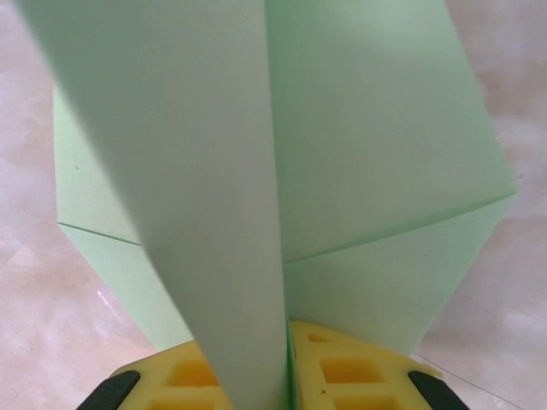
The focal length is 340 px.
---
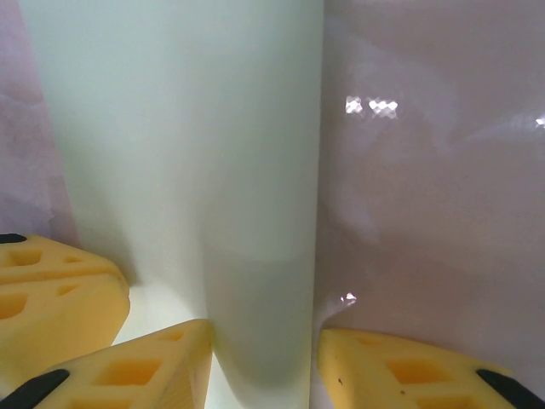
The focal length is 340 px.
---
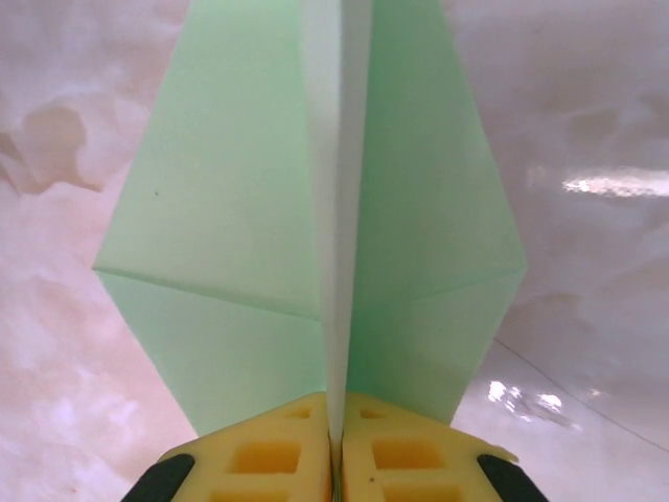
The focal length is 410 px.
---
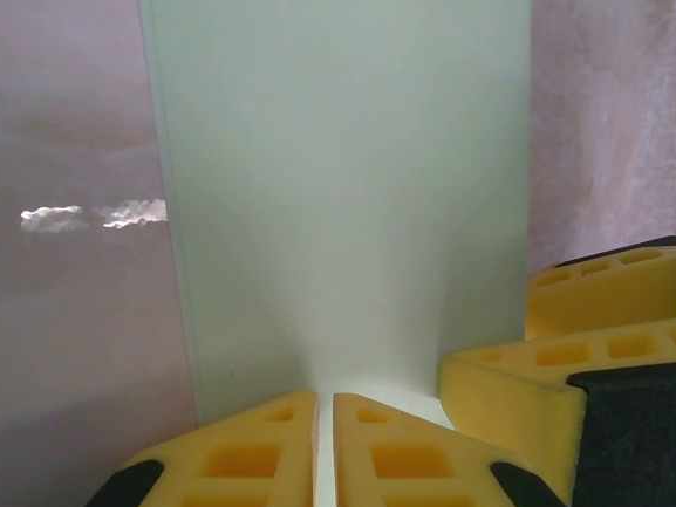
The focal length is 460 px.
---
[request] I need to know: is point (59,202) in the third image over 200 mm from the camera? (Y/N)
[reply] N
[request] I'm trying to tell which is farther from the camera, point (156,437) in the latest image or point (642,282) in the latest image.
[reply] Point (642,282) in the latest image
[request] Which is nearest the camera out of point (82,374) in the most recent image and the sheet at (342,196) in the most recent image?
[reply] Point (82,374) in the most recent image
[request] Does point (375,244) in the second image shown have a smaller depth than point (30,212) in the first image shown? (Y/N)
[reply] Y
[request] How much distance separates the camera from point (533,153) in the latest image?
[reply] Around 154 mm
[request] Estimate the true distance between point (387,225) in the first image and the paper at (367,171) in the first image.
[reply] Around 14 mm
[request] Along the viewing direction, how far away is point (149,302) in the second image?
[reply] Around 104 mm
